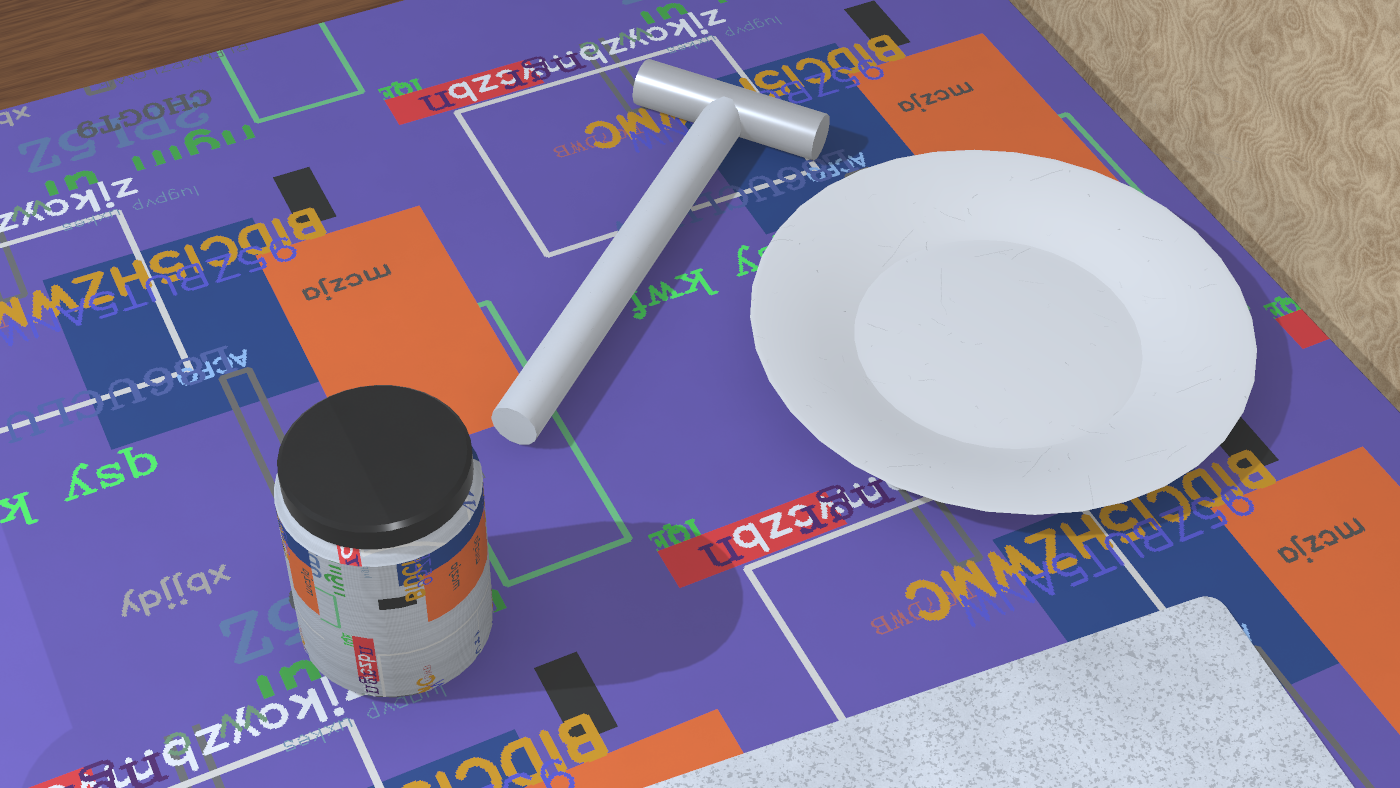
am i right that the hammer near [651, 224] is further from camera than the jar near [385, 540]
[A] Yes
[B] No
A

From the camera, how far is the plate near [1003, 332]?
[A] 1086 mm
[B] 4076 mm
[C] 2104 mm
A

I want to know how far the spot at pixel [871, 191] is from the camera.
[A] 444 mm
[B] 1137 mm
[C] 278 mm
[D] 711 mm
B

Which of the spot at pixel [600, 290] and the spot at pixel [1030, 20] is the camera farther from?
[A] the spot at pixel [1030, 20]
[B] the spot at pixel [600, 290]
A

What is the depth value of the spot at pixel [1213, 193]?
[A] 699 mm
[B] 405 mm
[C] 1206 mm
C

Could you check which is nearer to the camera, the spot at pixel [377, 518] or the spot at pixel [772, 291]?
[A] the spot at pixel [772, 291]
[B] the spot at pixel [377, 518]
B

